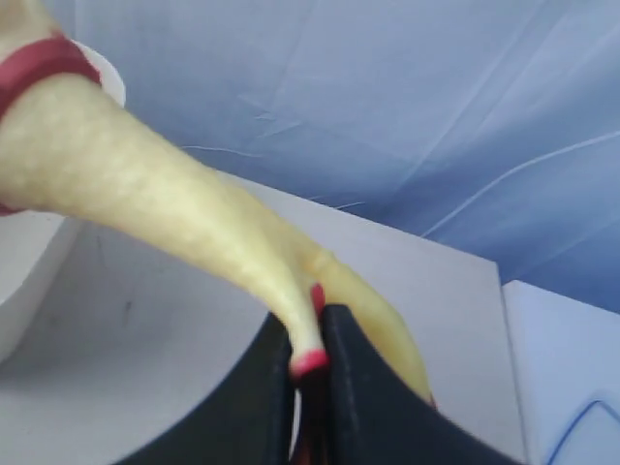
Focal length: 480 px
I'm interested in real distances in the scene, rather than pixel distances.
Pixel (328,107) to pixel (129,263), how far? Reply in plain English. Answer: roughly 12 inches
Depth estimate for pixel (562,224), please. Reply in plain English. Answer: 29 inches.
How far apart, point to point, are pixel (426,148) and pixel (125,265)? Reply in plain English. Answer: They're about 16 inches apart.
Pixel (401,279) is how far from the camera? Reply in plain English. Answer: 23 inches from the camera.
Less than 10 inches between the lens and pixel (129,263)? Yes or no? Answer: no
Which is at a greater distance from the camera, pixel (125,265) or pixel (426,148)? Reply in plain English. Answer: Pixel (426,148) is further.
